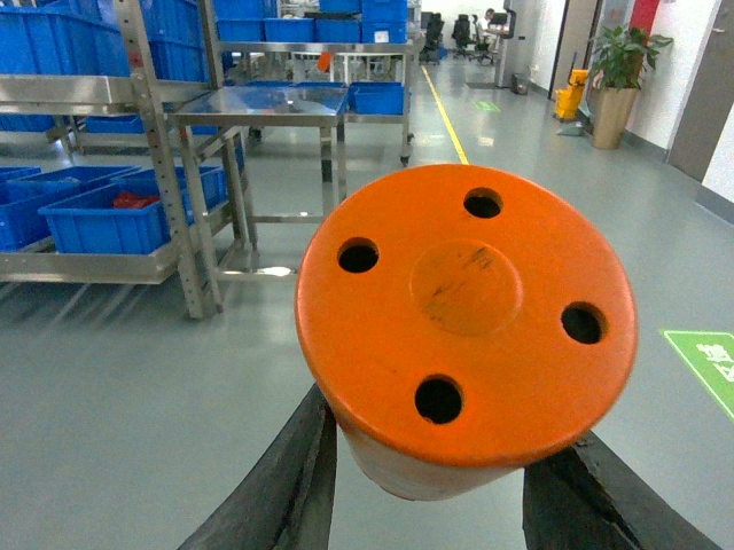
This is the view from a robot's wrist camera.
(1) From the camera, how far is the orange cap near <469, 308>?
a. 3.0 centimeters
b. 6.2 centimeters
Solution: b
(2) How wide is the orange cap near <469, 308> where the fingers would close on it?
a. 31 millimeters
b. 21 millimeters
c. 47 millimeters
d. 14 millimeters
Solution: c
